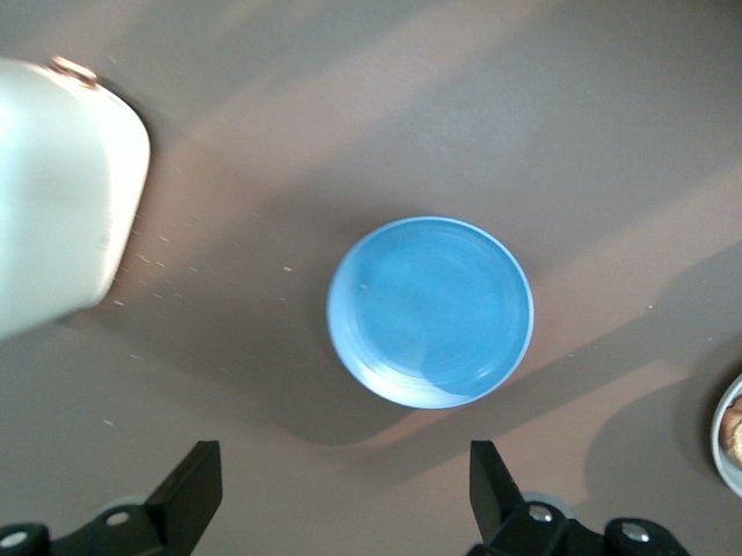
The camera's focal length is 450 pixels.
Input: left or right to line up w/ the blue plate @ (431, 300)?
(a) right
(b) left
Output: a
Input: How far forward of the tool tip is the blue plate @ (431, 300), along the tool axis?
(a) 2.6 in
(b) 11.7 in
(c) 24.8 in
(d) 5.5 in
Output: b
